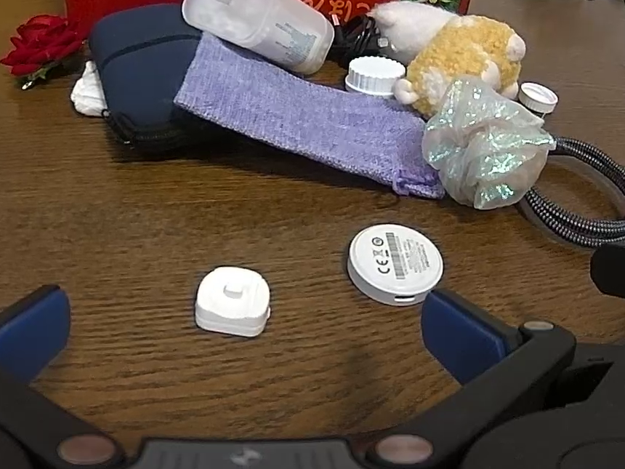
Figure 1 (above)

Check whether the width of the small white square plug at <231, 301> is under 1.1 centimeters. No.
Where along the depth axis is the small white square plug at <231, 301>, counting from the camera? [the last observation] ~19.6 centimeters.
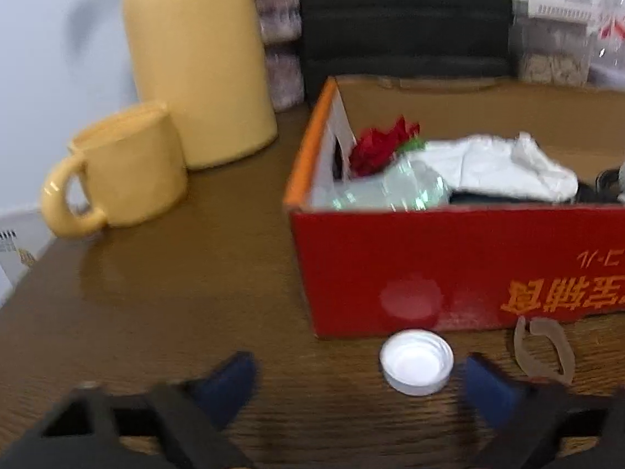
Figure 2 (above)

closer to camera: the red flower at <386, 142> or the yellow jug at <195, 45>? The red flower.
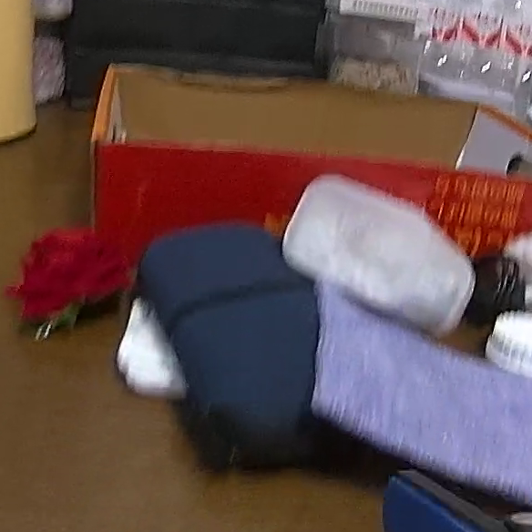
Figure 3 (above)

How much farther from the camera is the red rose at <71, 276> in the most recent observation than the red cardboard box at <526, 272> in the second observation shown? 13.1 centimeters.
